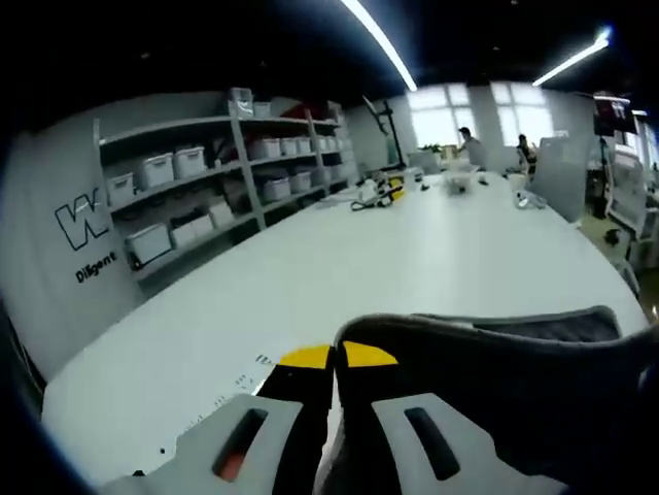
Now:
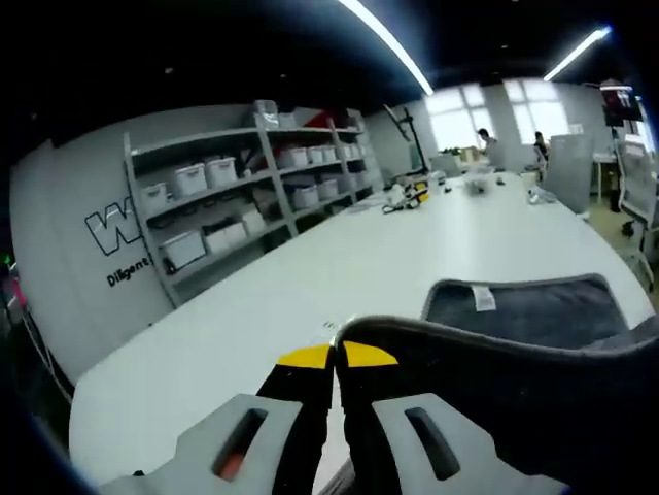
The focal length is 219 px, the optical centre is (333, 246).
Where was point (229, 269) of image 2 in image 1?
[196, 264]
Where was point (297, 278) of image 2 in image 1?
[243, 288]
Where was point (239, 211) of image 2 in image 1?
[207, 203]
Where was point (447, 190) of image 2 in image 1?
[424, 187]
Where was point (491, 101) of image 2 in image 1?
[476, 102]
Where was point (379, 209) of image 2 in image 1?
[348, 206]
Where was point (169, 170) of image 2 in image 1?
[137, 160]
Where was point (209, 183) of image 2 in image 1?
[177, 173]
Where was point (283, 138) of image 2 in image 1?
[256, 128]
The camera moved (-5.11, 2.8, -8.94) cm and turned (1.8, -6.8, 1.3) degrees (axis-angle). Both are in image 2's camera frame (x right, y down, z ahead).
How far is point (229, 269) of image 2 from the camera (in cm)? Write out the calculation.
Match in image 1: (196, 264)
Lens distortion: too large to triangulate
Depth ≈ 233.7 cm
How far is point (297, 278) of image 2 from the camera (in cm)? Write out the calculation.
Match in image 1: (243, 288)
Lens distortion: too large to triangulate
Depth ≈ 57.3 cm
